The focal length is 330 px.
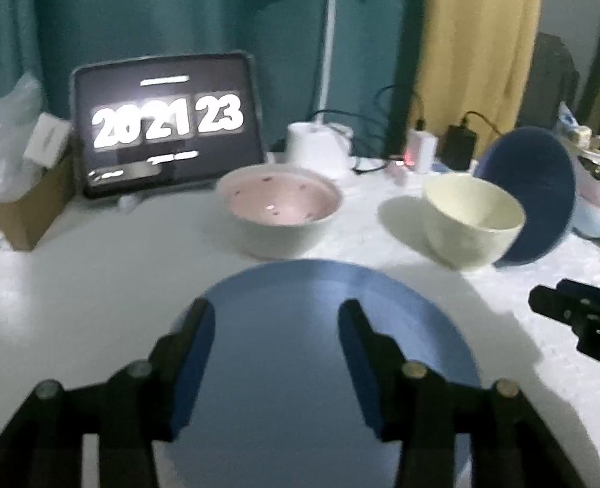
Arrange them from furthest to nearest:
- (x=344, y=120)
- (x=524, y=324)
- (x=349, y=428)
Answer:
1. (x=344, y=120)
2. (x=524, y=324)
3. (x=349, y=428)

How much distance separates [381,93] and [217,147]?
27.6 centimetres

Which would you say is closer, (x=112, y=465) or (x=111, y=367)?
(x=112, y=465)

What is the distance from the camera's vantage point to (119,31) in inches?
13.18

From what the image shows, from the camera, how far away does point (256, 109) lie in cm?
41.0

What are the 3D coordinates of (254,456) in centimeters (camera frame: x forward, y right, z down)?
(15.8, -2.4, 12.4)

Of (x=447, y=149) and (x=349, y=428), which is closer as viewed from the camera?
(x=349, y=428)

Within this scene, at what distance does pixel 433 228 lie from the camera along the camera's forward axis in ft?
1.02

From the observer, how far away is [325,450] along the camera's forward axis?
16.5 cm

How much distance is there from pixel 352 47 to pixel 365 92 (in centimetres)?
7.7

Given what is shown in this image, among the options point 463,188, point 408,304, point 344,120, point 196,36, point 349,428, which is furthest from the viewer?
point 344,120

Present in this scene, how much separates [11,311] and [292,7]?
1.584 feet

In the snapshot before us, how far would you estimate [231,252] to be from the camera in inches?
12.27

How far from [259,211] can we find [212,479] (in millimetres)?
268

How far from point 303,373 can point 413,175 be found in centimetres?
34.9

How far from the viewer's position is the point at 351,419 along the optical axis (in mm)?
182

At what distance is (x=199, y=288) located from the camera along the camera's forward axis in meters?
0.27

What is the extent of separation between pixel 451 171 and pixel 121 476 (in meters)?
0.54

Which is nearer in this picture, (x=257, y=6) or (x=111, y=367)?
(x=111, y=367)

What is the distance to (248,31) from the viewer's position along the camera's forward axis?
384 millimetres

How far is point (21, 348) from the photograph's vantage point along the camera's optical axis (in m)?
0.18

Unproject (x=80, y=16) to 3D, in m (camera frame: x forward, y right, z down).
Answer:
(0.298, -0.306, -0.323)

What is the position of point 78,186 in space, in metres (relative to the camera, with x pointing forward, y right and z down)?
(0.318, -0.263, -0.066)
